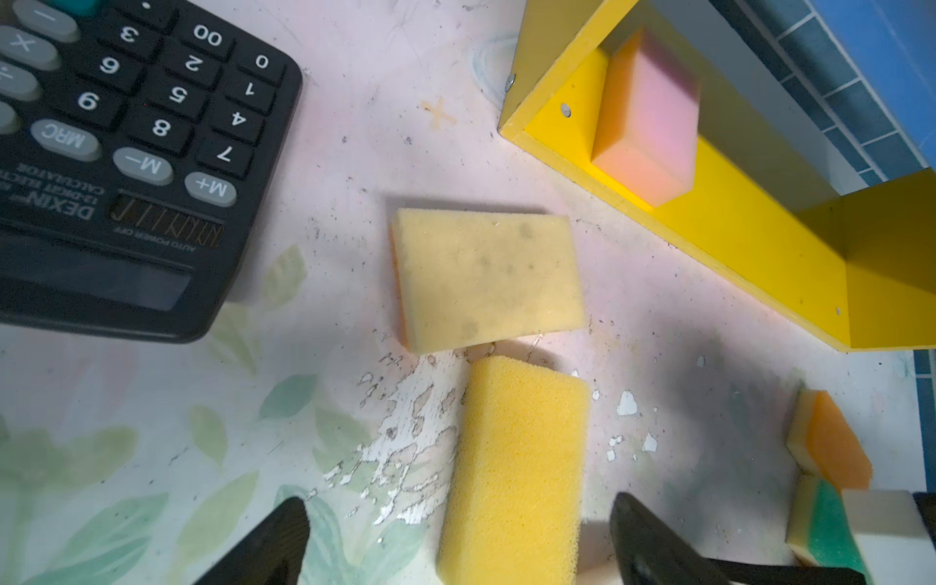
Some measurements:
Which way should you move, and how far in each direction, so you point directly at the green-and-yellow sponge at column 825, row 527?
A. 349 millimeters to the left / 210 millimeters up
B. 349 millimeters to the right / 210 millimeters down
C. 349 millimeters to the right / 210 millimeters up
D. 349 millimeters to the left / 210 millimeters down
B

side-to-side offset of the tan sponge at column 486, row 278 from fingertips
19 millimeters to the right

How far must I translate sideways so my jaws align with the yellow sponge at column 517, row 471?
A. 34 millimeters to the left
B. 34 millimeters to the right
B

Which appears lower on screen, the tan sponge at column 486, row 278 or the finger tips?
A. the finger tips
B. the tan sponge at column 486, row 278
A

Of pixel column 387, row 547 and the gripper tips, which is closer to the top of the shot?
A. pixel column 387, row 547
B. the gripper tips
B

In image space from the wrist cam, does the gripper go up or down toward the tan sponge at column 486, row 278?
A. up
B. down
A

